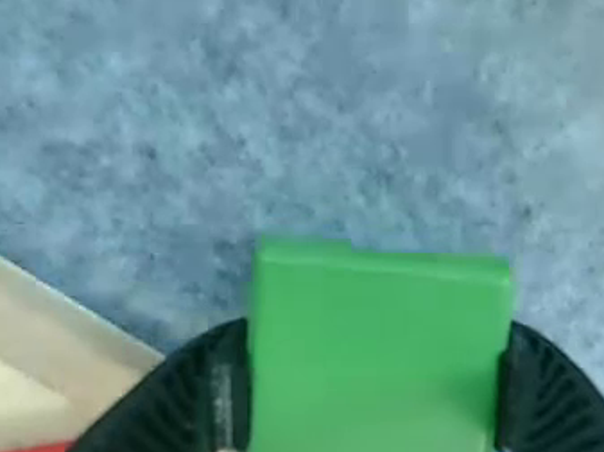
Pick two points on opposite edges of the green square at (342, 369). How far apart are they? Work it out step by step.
Actual span ≈ 3.4 cm
Edge pixels: (251, 361), (498, 383)
Span in the image = √((498 - 251)² + (383 - 361)²) = 248 px
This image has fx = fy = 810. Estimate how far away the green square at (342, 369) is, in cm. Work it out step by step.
Depth = focal length · actual span / span in the image = 810 · 3.4 / 248 = 11.1 cm
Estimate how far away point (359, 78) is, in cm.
11.8
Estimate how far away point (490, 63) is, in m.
0.12
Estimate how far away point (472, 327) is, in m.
0.11
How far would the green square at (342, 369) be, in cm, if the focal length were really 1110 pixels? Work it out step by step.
Depth = focal length · actual span / span in the image = 1110 · 3.4 / 248 = 15.2 cm
